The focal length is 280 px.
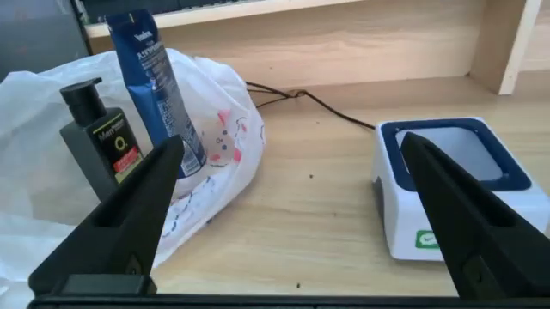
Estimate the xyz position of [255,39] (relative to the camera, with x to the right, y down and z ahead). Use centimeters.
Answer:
(-3.6, -21.5, 52.8)

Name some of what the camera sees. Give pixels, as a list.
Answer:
- bag (228, 137)

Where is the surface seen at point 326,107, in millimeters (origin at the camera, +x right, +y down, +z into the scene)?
(79, -70, 429)

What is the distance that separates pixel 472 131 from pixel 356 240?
126 mm

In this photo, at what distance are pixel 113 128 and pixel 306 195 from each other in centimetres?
22.3

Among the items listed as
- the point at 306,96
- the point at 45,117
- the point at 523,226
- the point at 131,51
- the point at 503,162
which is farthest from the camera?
the point at 306,96

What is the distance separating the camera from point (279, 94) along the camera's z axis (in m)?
0.503

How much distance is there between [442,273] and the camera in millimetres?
193

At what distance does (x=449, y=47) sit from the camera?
48.5 cm

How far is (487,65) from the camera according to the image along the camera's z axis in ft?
1.391

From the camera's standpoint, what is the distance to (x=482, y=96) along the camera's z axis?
0.396m

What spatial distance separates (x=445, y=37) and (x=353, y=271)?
1.508 feet

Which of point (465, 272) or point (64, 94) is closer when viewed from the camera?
point (465, 272)

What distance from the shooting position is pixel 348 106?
428 mm

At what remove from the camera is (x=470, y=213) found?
0.080 meters

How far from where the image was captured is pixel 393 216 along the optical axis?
0.648ft

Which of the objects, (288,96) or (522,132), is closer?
(522,132)

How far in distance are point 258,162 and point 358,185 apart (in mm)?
107
